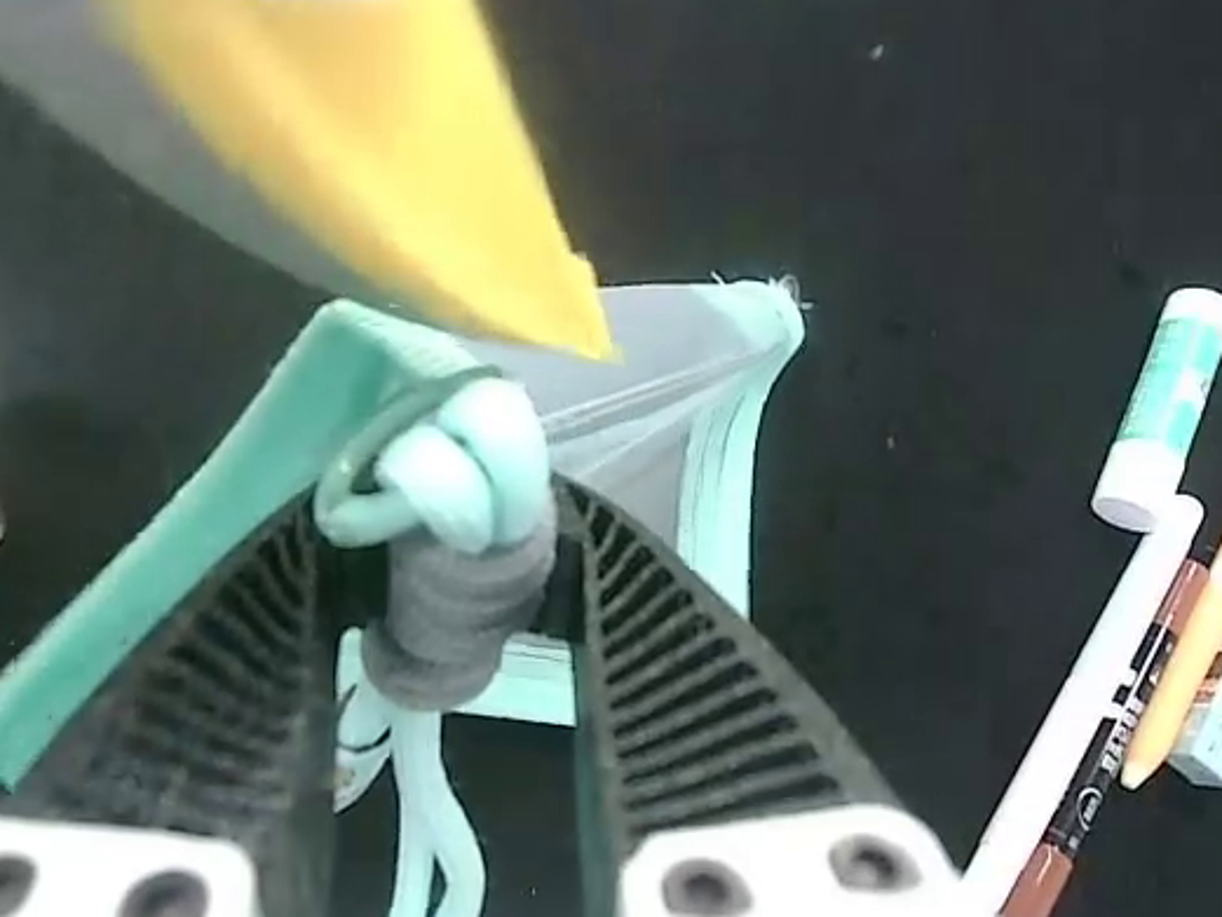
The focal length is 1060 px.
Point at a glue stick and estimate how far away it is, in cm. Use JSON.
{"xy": [1145, 458], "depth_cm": 31.8}
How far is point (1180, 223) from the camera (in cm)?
34.4
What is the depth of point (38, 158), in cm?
28.4
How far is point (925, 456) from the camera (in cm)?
30.8
